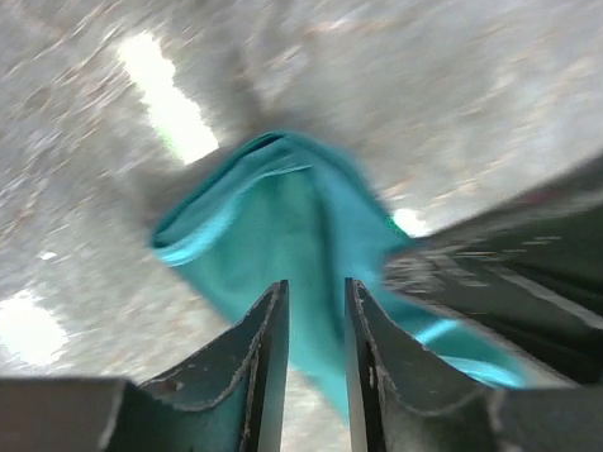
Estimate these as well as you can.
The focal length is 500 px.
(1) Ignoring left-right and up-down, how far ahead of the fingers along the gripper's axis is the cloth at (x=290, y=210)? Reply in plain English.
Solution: Along where the gripper points, the separation between its tips and the cloth at (x=290, y=210) is 2.5 in.
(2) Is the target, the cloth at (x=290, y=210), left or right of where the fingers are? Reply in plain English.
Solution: For alignment with the cloth at (x=290, y=210), the direction of travel is left.
